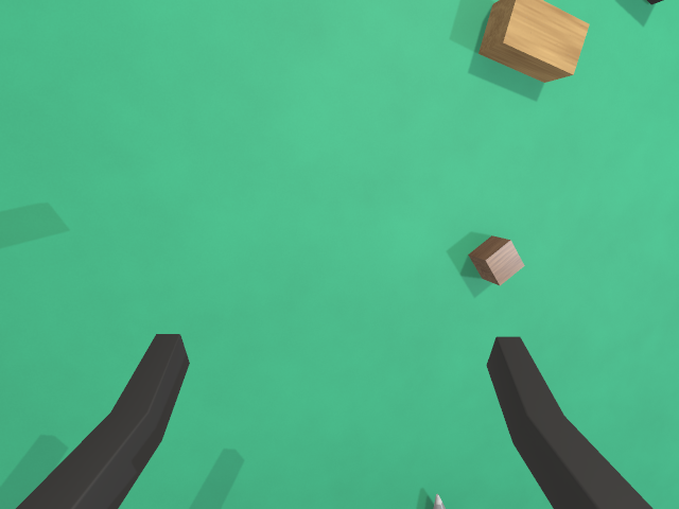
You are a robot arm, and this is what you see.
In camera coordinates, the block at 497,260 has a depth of 24.8 cm.
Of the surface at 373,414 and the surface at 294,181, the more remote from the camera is the surface at 373,414.
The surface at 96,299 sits 20.8 cm from the camera.
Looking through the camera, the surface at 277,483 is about 25.5 cm away.
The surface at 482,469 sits 29.8 cm from the camera.
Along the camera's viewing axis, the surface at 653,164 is 29.0 cm out.
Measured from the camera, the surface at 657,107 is 28.2 cm away.
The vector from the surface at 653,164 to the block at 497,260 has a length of 14.5 cm.
